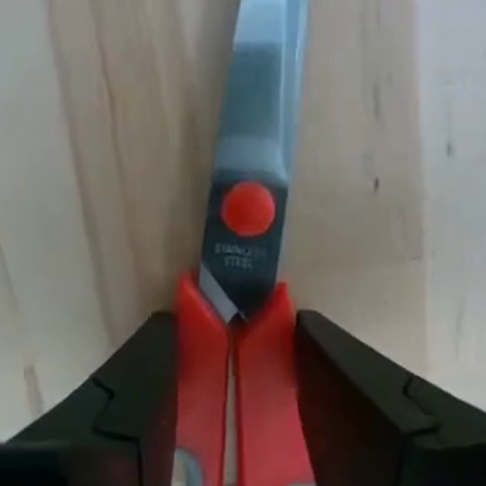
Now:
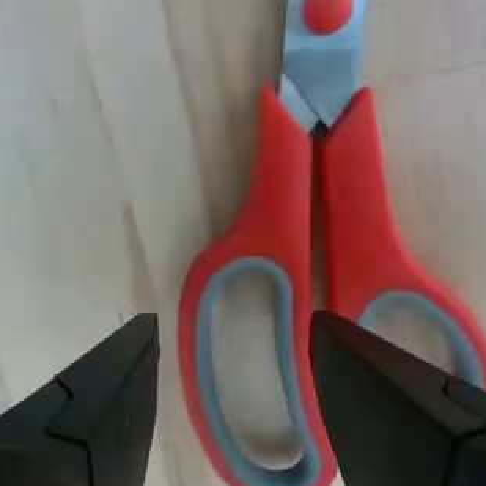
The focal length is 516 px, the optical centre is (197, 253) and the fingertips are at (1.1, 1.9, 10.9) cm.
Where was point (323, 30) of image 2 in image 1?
[243, 231]
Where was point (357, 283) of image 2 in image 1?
[264, 474]
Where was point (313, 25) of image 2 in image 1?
[234, 226]
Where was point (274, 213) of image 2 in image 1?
[184, 403]
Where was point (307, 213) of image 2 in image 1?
[218, 404]
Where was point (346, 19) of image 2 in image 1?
[267, 222]
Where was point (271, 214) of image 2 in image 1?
[181, 404]
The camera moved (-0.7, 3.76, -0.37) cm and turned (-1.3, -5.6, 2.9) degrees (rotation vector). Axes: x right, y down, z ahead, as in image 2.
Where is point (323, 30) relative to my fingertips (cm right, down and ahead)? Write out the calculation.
Match in image 1: (243, 231)
Lens distortion: small
With the camera's turn undone = (243, 231) rotated by (1.3, 5.6, -2.9) degrees = (293, 215)
Parallax in y = 215 - 30 = 185 px
Pixels from centre = 215 - 253 = -38 px
Depth = (focal length · move down - pixels from centre · move ahead) / parallax = (516 · 3.76 - (-38) · (-0.37)) / 185 = (1940.16 - 14.06) / 185 = 1926.1 / 185 = 10.4 cm
Right of the camera = (x - centre x) · depth / focal length = (323 - 197) · 10.4 / 516 = 2.5 cm
Down from the camera = (y - centre y) · depth / focal length = (30 - 253) · 10.4 / 516 = -4.5 cm
Offset = (right, down, depth) - fingertips = (2.5, -4.5, 10.4) - (1.1, 1.9, 10.9) = (1.4, -6.4, -0.5) cm
Would the fingertips close on that exact spot? no
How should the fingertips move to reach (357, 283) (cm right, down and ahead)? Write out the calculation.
Match in image 1: (264, 474)
Lens distortion: small
With the camera's turn undone = (264, 474) rotated by (1.3, 5.6, -2.9) degrees = (326, 459)
Parallax in y = 459 - 283 = 176 px
Pixels from centre = 459 - 253 = 206 px
Depth = (focal length · move down - pixels from centre · move ahead) / parallax = (516 · 3.76 - 206 · (-0.37)) / 176 = (1940.16 - (-76.22)) / 176 = 2016.38 / 176 = 11.5 cm
Right of the camera = (x - centre x) · depth / focal length = (357 - 197) · 11.5 / 516 = 3.6 cm
Down from the camera = (y - centre y) · depth / focal length = (283 - 253) · 11.5 / 516 = 0.7 cm
Offset = (right, down, depth) - fingertips = (3.6, 0.7, 11.5) - (1.1, 1.9, 10.9) = (2.5, -1.2, 0.6) cm
Would the fingertips close on that exact spot? maybe
